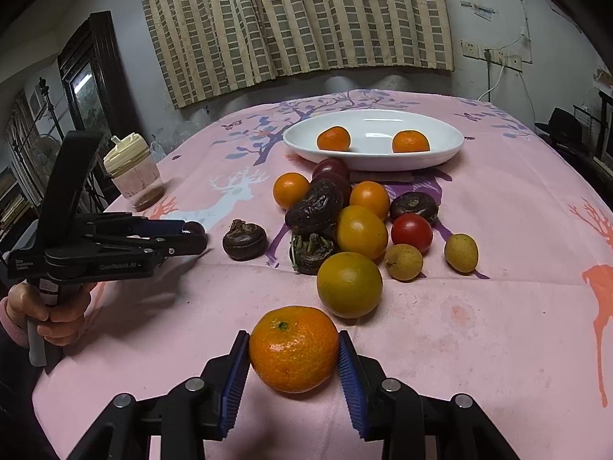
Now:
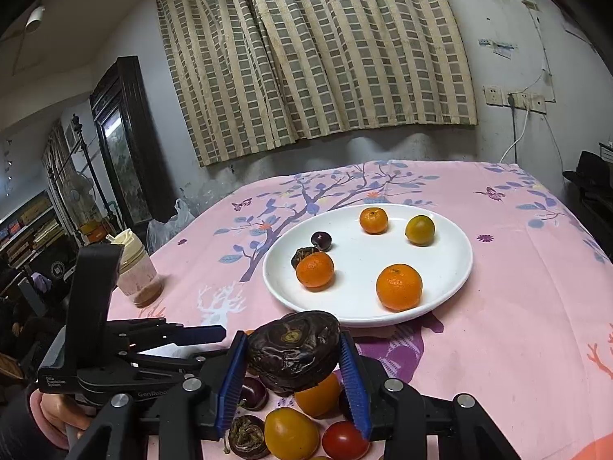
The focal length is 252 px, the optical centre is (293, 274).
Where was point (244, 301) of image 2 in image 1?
[264, 174]
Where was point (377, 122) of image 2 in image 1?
[356, 62]
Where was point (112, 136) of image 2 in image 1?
[82, 91]
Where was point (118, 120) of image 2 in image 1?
[88, 75]
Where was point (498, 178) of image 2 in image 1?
[473, 109]
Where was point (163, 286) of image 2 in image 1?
[166, 188]
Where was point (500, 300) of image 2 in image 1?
[490, 169]
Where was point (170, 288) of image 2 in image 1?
[175, 187]
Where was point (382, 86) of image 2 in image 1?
[362, 31]
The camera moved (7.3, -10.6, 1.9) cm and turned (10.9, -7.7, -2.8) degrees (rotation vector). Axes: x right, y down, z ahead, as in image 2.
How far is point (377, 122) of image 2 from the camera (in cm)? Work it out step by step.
Match in image 1: (356, 62)
Lens distortion: too large to triangulate
Depth by eye ≈ 83.8 cm
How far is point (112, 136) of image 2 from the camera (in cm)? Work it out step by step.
Match in image 1: (82, 91)
Lens distortion: too large to triangulate
Depth by eye ≈ 123.1 cm
